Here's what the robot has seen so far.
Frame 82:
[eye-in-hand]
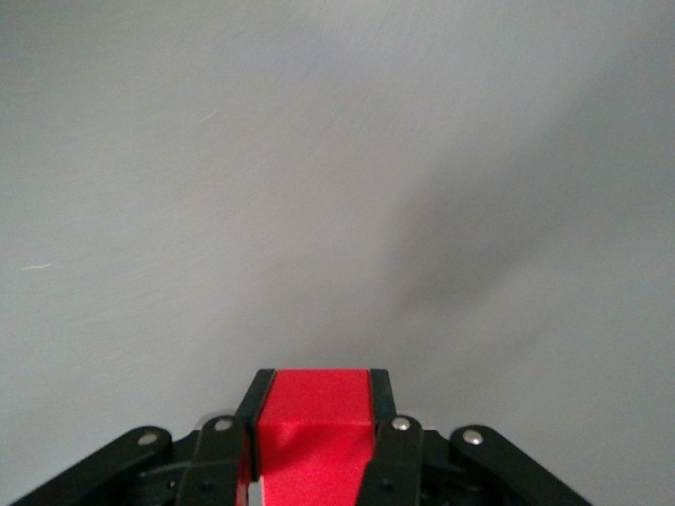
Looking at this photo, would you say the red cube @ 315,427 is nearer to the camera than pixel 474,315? yes
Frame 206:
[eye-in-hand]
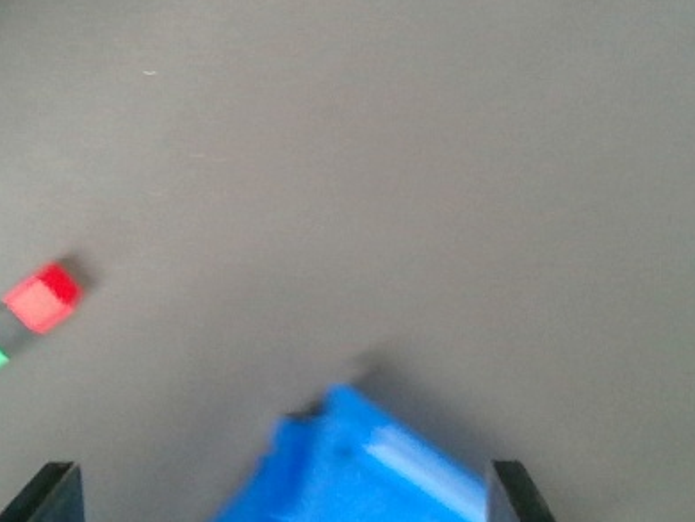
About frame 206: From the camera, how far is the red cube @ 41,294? 0.508m
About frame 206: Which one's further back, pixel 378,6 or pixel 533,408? pixel 533,408
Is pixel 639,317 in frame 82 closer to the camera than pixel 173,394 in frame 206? yes
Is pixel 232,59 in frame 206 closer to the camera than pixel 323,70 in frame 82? no
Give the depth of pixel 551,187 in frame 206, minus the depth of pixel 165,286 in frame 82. 0.326m
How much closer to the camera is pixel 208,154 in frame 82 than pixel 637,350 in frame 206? 0.405m
